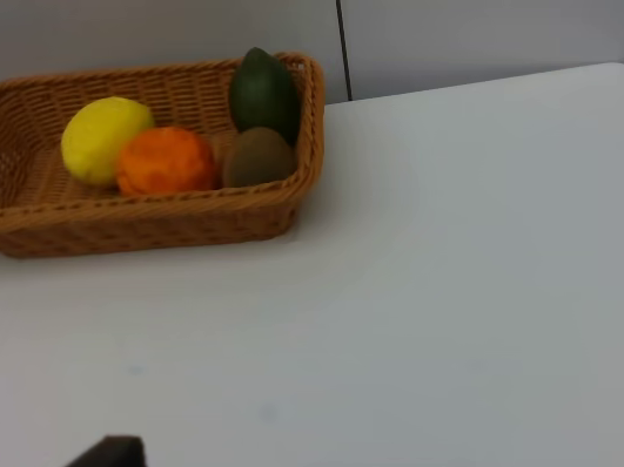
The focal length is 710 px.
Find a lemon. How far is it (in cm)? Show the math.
Pixel: (107, 123)
Edge pixels: (74, 177), (128, 100)
Apparent size = √((128 − 74)² + (177 − 100)²) = 94 px
Actual size ≈ 7.8 cm
Depth = focal length × actual size / apparent size = 710 × 7.8 / 94 = 58.9 cm
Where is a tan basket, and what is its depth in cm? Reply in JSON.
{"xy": [49, 216], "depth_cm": 49.5}
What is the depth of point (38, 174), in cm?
63.7
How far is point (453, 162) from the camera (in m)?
0.61
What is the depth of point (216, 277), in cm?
53.0
